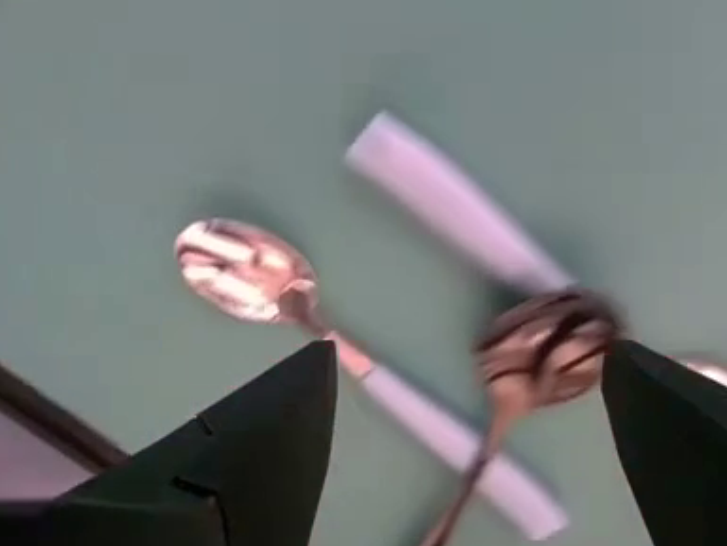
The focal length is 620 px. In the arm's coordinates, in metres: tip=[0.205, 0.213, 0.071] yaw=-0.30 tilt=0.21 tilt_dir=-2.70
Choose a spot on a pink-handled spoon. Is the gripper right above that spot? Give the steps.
Pink-handled spoon: at (450, 225)
Where the gripper would land: (507, 220)
Gap right in the image ≈ -0.016 m
Gap up in the image ≈ -0.003 m
Image right, in the arm's axes = (cos(yaw), sin(yaw)) = (cos(-0.30), sin(-0.30)) = (0.955, -0.296)
Image up, in the arm's axes = (-sin(yaw), cos(yaw)) = (0.296, 0.955)
Move = gap right * image right + gap up * image up = -0.016 * (0.955, -0.296) + (-0.003) * (0.296, 0.955) = (-0.016, 0.002) m
New position = tip + move = (0.205, 0.213) + (-0.016, 0.002) = (0.189, 0.215) m
Distance to move = sqrt((-0.016)^2 + 0.002^2) = 0.016 m
Lined up (within 0.02 m)? 0.016 < 0.02, so yes
